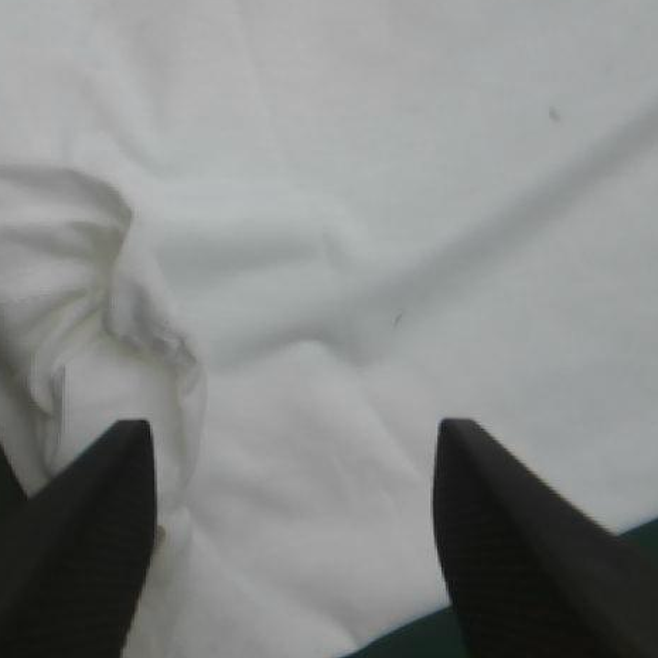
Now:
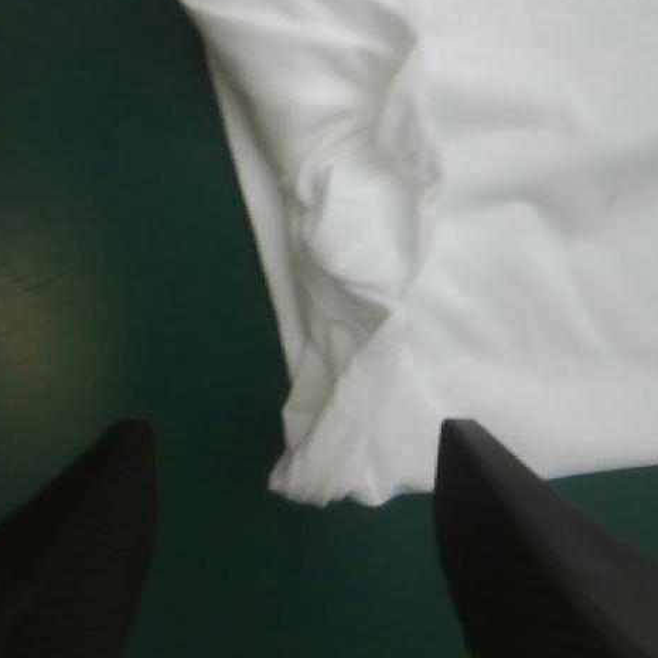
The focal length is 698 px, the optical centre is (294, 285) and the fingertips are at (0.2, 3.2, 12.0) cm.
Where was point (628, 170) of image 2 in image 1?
[411, 285]
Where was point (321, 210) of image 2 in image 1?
[63, 417]
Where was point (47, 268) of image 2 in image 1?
out of view
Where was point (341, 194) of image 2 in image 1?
[83, 395]
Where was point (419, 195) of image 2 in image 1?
[176, 383]
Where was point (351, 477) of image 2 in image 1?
out of view
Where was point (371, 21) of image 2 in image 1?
[78, 191]
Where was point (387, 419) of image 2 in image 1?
[189, 639]
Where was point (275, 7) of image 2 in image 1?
out of view
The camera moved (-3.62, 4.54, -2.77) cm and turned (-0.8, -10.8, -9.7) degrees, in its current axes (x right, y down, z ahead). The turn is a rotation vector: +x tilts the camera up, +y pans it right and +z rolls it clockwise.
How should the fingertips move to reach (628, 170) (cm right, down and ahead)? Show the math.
Match in image 1: (411, 285)
Lens distortion: small
With the camera's turn undone = (411, 285) rotated by (0.8, 10.8, 9.7) degrees = (551, 307)
Shift in y = 307 - 170 = 137 px
Pixels from centre = 307 - 285 = 22 px
Depth = (focal length * move down - pixels from centre * move ahead) / shift = (698 * 4.54 - 22 * (-2.77)) / 137 = (3168.92 - (-60.94)) / 137 = 3229.86 / 137 = 23.6 cm
Right of the camera = (x - centre x) * depth / focal length = (628 - 294) * 23.6 / 698 = 11.3 cm
Down from the camera = (y - centre y) * depth / focal length = (170 - 285) * 23.6 / 698 = -3.9 cm
Offset = (right, down, depth) - fingertips = (11.3, -3.9, 23.6) - (0.2, 3.2, 12.0) = (11.1, -7.1, 11.6) cm
Between the fingers? no
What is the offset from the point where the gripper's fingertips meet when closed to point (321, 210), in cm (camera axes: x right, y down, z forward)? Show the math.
Match in image 1: (63, 417)
Lens distortion: small
With the camera's turn undone = (63, 417) rotated by (0.8, 10.8, 9.7) degrees = (185, 373)
Shift in y = 373 - 210 = 163 px
Pixels from centre = 373 - 285 = 88 px
Depth = (focal length * move down - pixels from centre * move ahead) / shift = (698 * 4.54 - 88 * (-2.77)) / 163 = (3168.92 - (-243.76)) / 163 = 3412.68 / 163 = 20.9 cm
Right of the camera = (x - centre x) * depth / focal length = (321 - 294) * 20.9 / 698 = 0.8 cm
Down from the camera = (y - centre y) * depth / focal length = (210 - 285) * 20.9 / 698 = -2.2 cm
Offset = (right, down, depth) - fingertips = (0.8, -2.2, 20.9) - (0.2, 3.2, 12.0) = (0.6, -5.4, 8.9) cm
Between the fingers? no
